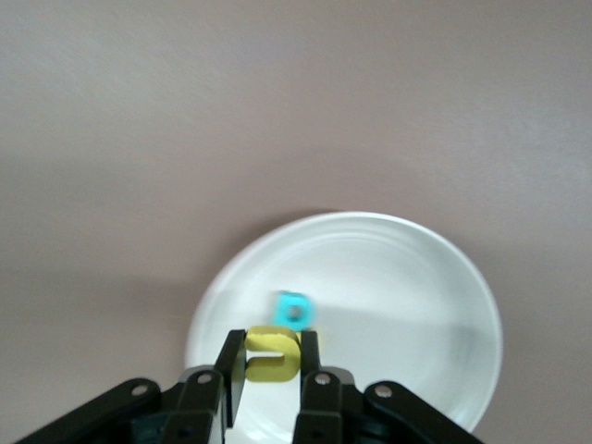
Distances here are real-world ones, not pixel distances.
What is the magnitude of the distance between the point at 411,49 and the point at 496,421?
0.272m

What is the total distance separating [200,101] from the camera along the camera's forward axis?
0.215 m

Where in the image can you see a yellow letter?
(274,354)

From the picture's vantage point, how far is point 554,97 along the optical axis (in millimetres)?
228

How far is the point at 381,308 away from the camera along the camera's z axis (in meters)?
0.240

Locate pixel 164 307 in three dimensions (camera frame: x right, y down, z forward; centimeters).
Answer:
(-8.9, 5.6, 23.6)

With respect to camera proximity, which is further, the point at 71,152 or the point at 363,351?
the point at 363,351

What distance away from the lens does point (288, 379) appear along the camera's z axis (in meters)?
0.148

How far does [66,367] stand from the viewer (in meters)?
0.239

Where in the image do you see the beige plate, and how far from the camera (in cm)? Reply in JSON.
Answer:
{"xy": [434, 296], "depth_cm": 23.7}

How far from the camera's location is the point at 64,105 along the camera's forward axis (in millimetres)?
210

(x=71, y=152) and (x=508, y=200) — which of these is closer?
(x=71, y=152)

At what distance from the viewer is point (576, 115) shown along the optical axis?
231 mm

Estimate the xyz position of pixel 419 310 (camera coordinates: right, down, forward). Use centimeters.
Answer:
(8.2, 5.9, 24.1)

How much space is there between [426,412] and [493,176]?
18.3 cm

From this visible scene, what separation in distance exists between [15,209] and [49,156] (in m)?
0.040

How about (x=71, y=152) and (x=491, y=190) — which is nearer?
(x=71, y=152)

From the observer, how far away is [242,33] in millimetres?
210

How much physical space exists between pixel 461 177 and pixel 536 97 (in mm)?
68
